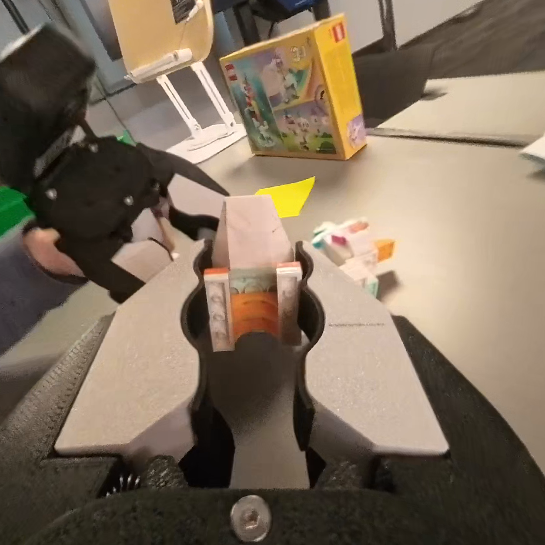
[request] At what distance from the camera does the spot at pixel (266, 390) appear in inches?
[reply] Estimated at 8.4 inches.
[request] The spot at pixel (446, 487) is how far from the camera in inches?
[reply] 2.3 inches or so.
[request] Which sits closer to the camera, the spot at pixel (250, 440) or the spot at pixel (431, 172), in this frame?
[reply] It's the spot at pixel (250, 440).
